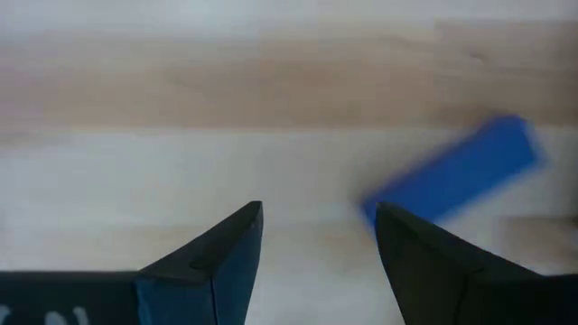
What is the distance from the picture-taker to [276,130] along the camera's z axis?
0.429ft

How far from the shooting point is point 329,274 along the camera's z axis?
6.01 inches

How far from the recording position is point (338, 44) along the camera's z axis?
0.12 metres

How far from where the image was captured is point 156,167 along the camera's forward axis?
5.12 inches

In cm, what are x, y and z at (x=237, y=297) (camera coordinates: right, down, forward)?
(-1.4, 3.5, 7.5)

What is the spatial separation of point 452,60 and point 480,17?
20 mm

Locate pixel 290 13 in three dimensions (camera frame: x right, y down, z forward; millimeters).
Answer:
(-1, -62, 119)

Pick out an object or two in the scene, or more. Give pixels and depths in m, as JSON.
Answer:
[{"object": "mid-table blue block", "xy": [461, 171], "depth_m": 0.142}]

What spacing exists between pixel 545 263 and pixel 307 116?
159 mm

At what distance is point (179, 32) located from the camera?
0.384 feet

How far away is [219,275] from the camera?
0.203ft

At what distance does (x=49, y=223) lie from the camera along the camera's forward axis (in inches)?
5.21

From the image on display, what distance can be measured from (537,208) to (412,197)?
0.07 metres

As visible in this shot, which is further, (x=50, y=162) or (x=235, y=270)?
(x=50, y=162)

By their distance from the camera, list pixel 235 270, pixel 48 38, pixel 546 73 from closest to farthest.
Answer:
1. pixel 235 270
2. pixel 48 38
3. pixel 546 73

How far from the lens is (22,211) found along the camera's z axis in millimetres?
130

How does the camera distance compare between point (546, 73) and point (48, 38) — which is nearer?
point (48, 38)

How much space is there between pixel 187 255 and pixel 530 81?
16.3cm
